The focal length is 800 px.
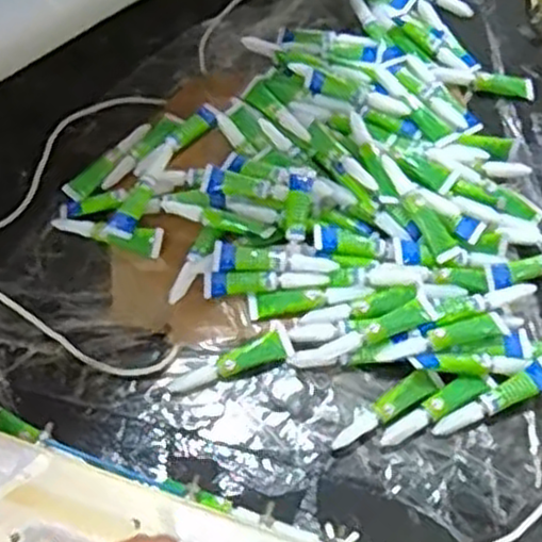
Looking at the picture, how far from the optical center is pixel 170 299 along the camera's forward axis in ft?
1.748

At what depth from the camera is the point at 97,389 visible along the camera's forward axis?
1.681 feet

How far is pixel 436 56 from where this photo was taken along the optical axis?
2.115 feet

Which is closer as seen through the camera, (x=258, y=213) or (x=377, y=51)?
(x=258, y=213)

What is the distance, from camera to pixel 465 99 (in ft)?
2.083

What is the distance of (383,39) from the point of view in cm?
66.2

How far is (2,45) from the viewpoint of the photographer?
0.462 m

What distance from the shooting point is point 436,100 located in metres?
0.615

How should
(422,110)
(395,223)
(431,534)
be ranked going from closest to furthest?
(431,534), (395,223), (422,110)

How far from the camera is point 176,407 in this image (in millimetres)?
510

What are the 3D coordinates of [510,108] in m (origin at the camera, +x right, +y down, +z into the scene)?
(0.184, -0.126, 0.638)

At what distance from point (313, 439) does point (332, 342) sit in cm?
6.2

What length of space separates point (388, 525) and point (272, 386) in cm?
10.8

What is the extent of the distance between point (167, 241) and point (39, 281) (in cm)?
9.4

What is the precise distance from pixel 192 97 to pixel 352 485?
32.1 centimetres

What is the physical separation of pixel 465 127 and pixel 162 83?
23.8 centimetres

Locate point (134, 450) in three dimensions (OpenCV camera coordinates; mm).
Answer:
(-86, 113, 500)

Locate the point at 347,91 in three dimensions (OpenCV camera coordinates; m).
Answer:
(0.056, -0.135, 0.605)

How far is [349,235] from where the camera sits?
54.8 centimetres

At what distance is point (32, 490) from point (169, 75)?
35.1cm

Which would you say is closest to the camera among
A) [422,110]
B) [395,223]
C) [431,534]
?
[431,534]
